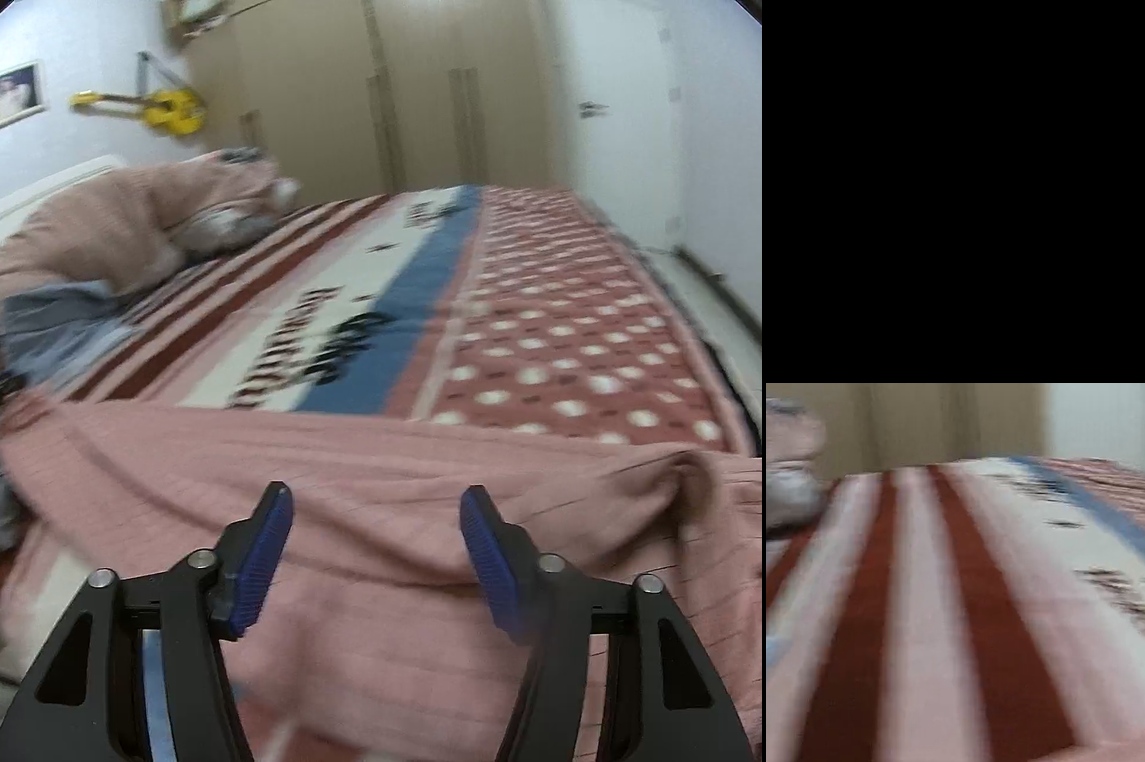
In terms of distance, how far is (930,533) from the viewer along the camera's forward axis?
24.92 inches

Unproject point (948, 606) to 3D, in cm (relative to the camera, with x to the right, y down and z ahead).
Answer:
(-0.7, 3.5, 41.5)

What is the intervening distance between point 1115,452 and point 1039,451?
3.366ft

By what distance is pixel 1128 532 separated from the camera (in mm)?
630

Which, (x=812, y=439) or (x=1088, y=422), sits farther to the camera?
(x=1088, y=422)

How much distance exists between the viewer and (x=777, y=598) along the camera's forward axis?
1.578 ft

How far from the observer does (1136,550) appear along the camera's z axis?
55.6 centimetres

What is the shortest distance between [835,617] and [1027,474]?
0.767 metres

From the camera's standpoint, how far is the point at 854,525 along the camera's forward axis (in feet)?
2.359

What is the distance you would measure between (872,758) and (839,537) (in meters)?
0.500

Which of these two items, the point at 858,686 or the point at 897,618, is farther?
the point at 897,618

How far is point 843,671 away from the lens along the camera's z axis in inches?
12.59

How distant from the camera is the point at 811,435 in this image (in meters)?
0.864

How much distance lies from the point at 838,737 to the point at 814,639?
0.151 metres

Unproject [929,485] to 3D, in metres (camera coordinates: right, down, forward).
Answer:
(-0.057, -0.219, 0.960)

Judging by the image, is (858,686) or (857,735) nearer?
(857,735)

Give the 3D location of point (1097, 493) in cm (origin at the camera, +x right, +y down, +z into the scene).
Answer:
(33.3, -19.8, 86.7)

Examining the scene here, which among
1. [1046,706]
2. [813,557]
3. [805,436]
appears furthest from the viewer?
[805,436]

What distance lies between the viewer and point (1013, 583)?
1.495ft

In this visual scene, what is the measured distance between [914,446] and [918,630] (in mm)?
1708

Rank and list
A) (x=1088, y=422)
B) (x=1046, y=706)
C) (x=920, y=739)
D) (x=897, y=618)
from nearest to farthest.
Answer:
(x=920, y=739)
(x=1046, y=706)
(x=897, y=618)
(x=1088, y=422)

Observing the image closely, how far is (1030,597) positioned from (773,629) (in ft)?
0.953

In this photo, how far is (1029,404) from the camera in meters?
1.915
